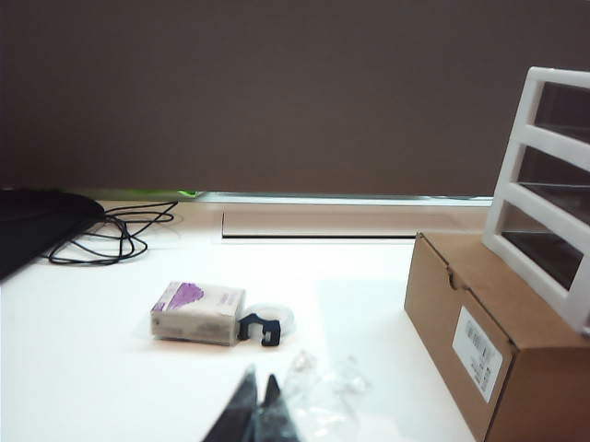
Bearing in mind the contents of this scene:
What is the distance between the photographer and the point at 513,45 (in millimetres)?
637

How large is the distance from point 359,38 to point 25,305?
0.531 meters

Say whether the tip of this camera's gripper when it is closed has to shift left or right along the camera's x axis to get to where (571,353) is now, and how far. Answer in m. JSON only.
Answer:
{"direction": "right", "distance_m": 0.182}

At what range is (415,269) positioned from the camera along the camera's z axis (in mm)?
424

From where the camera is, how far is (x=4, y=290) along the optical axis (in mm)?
434

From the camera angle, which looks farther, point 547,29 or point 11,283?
point 547,29

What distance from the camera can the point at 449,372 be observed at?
1.143ft

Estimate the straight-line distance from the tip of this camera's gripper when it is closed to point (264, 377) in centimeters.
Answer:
27.1

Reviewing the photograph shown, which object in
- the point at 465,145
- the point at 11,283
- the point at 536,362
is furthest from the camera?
the point at 465,145

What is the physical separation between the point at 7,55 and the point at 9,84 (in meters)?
0.038

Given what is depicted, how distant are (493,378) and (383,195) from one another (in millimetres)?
484

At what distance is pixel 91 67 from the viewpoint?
0.579 meters

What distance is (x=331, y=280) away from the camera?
0.497m

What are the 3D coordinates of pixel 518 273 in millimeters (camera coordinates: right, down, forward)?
(179, 42, 349)

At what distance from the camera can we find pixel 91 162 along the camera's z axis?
635 millimetres

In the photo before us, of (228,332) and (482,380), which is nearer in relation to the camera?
(482,380)

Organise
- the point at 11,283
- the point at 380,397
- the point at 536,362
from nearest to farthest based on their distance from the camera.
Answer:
the point at 536,362
the point at 380,397
the point at 11,283

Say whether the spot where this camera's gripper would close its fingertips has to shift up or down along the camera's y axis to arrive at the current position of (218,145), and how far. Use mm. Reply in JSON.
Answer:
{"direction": "up", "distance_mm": 156}

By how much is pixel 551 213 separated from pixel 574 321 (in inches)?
2.98

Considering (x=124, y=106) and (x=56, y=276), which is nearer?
(x=56, y=276)

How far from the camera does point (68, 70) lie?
1.894 feet

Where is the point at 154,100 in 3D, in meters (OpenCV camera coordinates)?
(-0.215, -0.176, 0.608)

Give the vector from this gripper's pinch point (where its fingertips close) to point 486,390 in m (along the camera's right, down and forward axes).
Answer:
(0.137, 0.080, 0.198)

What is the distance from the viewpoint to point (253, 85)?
614mm

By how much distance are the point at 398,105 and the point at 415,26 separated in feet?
0.367

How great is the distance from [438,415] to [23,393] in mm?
316

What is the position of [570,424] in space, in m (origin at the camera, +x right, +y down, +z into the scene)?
(0.191, 0.145, 0.299)
